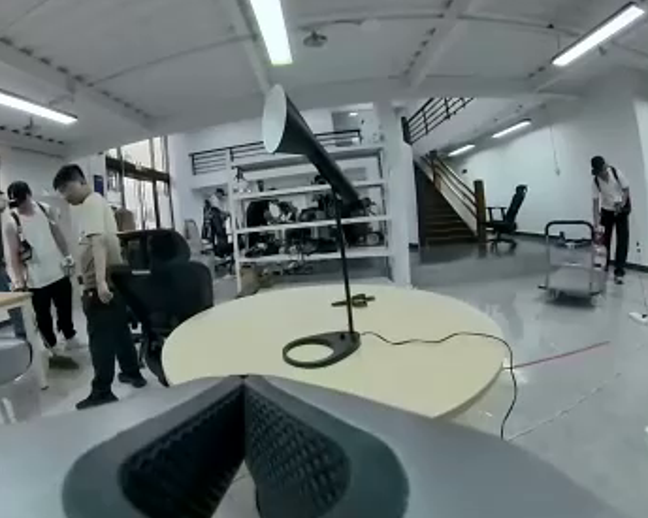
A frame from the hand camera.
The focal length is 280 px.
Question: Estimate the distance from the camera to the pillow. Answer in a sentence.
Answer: The camera can't see the pillow from here.

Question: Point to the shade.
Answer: (x=277, y=127)

